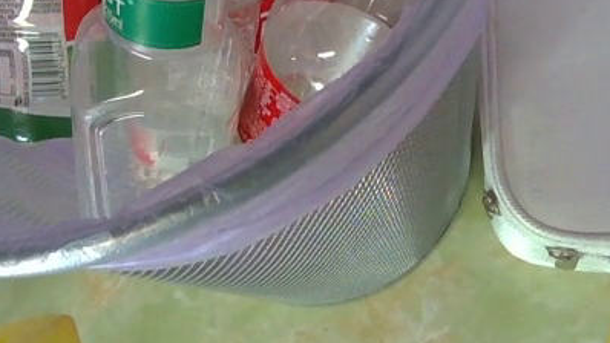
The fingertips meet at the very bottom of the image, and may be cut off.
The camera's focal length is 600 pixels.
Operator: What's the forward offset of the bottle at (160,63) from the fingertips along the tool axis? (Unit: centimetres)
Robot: Ignoring sideways offset, the bottle at (160,63) is ahead of the fingertips along the gripper's axis by 11 cm.
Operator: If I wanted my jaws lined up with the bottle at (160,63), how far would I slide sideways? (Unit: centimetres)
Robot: The lateral shift required before the jaws line up with the bottle at (160,63) is 6 cm left.
